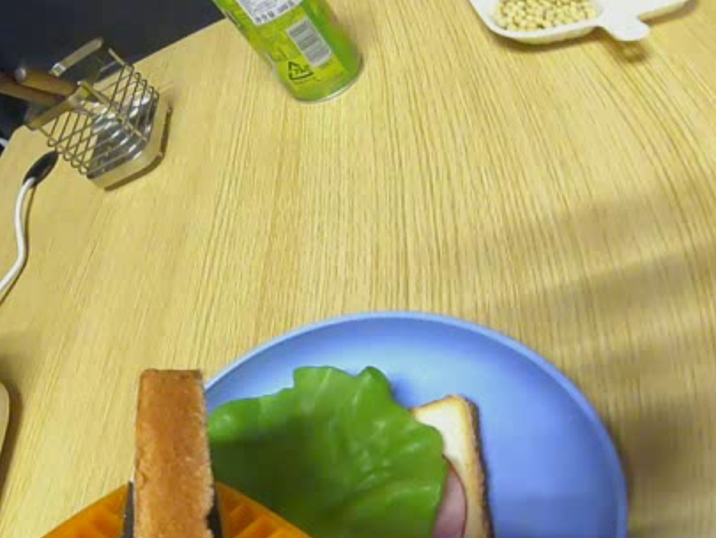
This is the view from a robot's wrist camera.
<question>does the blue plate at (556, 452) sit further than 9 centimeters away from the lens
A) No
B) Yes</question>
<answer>B)</answer>
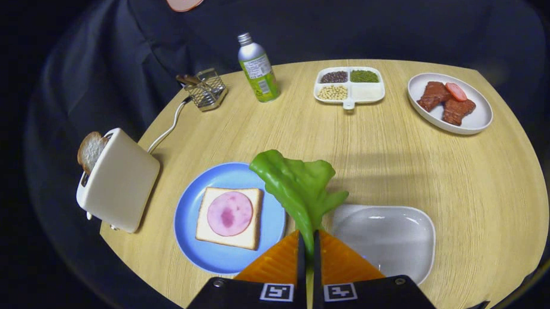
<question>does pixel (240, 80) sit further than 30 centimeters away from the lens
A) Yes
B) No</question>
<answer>A)</answer>
